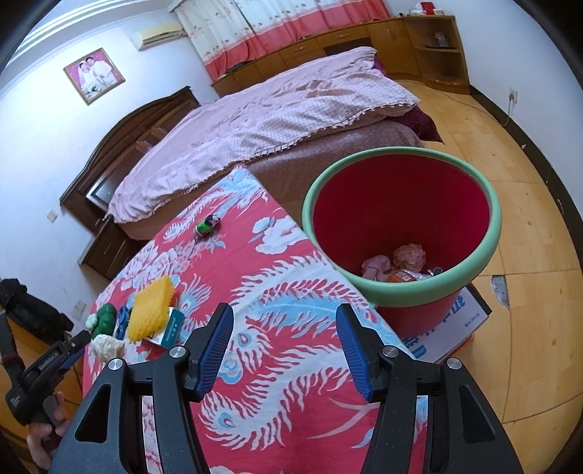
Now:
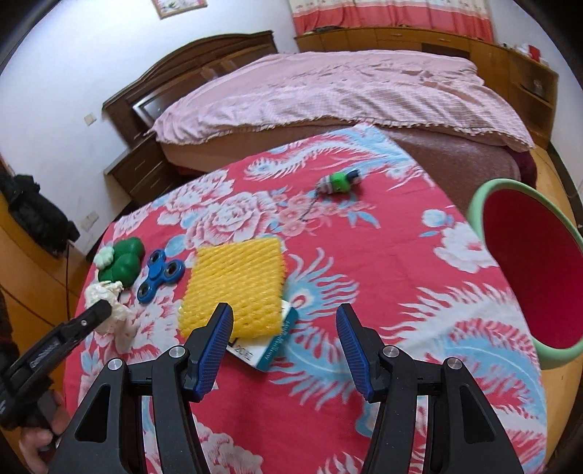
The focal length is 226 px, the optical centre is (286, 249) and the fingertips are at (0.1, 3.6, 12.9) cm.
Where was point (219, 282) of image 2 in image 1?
[141, 308]
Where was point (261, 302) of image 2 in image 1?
[155, 310]
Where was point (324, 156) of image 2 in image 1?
[206, 208]
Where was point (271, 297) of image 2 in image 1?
[159, 307]
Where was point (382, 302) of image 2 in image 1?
[222, 293]
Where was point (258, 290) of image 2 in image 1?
[154, 305]
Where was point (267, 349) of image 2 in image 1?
[164, 335]
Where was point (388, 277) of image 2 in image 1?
[225, 277]
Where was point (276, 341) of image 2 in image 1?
[170, 331]
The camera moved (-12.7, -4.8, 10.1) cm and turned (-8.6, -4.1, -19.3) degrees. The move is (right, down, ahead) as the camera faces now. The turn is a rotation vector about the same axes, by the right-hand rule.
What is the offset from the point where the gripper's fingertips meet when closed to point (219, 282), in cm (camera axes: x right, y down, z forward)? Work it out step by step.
Match in image 1: (141, 308)
Lens distortion: too large to triangulate
Depth: about 15.5 cm
Right of the camera: about -4.8 cm
Down from the camera: about 2.3 cm
Offset = (right, down, depth) - fingertips = (-4.8, 2.3, 15.5) - (0.1, 3.6, 12.9) = (-4.9, -1.3, 2.6) cm
Is that point where the fingertips would close? no
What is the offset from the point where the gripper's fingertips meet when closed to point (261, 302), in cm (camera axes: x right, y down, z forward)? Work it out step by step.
Match in image 1: (155, 310)
Lens distortion: too large to triangulate
Depth: about 13.3 cm
Right of the camera = (x - centre x) * depth / focal length = (261 - 286) * 13.3 / 226 = -1.5 cm
Down from the camera = (y - centre y) * depth / focal length = (302 - 249) * 13.3 / 226 = 3.1 cm
Offset = (right, down, depth) - fingertips = (-1.5, 3.1, 13.3) - (0.1, 3.6, 12.9) = (-1.6, -0.5, 0.4) cm
Is that point where the fingertips would close? yes
